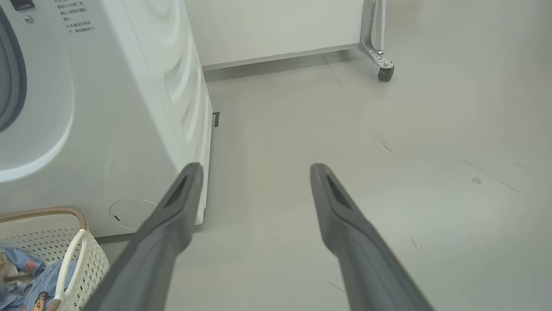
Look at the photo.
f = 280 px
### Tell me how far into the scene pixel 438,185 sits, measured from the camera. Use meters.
It's roughly 0.600 m from the lens.

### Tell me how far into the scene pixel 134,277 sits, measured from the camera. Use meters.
It's roughly 0.060 m from the lens.

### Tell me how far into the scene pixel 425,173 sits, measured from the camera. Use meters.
It's roughly 0.626 m from the lens.

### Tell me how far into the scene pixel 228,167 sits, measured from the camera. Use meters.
It's roughly 0.686 m from the lens.

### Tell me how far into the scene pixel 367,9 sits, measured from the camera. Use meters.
It's roughly 0.933 m from the lens.

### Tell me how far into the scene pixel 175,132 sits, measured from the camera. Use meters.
It's roughly 0.442 m from the lens.

